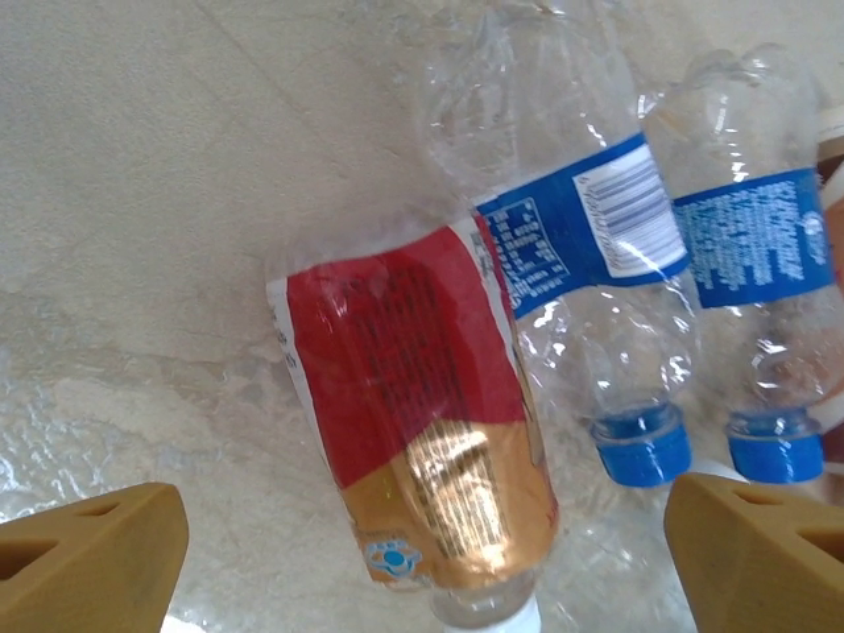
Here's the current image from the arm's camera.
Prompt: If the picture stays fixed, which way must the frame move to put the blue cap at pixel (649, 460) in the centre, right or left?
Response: right

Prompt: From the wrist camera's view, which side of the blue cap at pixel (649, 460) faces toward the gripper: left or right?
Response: left

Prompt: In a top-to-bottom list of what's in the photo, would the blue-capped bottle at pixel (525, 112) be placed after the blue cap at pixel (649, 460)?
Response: no

